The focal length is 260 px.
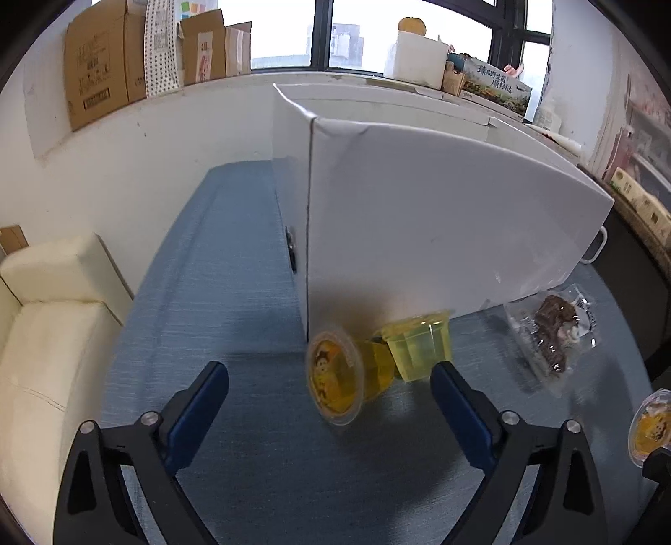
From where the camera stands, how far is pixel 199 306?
6.26 inches

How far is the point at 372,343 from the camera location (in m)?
0.12

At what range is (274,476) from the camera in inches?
3.83

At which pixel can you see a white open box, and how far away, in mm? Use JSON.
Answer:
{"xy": [440, 218], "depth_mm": 88}

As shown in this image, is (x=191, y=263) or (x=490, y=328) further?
(x=191, y=263)

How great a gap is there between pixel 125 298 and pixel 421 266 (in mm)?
774

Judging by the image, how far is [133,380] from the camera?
118mm

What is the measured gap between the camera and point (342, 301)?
0.371 ft

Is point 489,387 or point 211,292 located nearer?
point 489,387

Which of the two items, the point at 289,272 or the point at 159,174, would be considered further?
the point at 159,174

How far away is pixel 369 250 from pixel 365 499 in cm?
11.4

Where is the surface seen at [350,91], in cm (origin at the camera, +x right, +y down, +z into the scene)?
(2.0, -19.8, 20.1)

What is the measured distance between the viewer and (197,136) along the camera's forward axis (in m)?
0.34

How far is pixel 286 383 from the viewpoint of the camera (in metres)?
0.13

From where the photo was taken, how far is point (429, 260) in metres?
0.11

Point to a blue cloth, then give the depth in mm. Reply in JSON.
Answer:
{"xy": [218, 293], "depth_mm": 167}

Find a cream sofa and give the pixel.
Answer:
[50, 318]

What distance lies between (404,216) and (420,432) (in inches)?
4.22

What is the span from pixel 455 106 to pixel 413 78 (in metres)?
0.54

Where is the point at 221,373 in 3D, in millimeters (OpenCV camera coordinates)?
(-47, 36, 101)
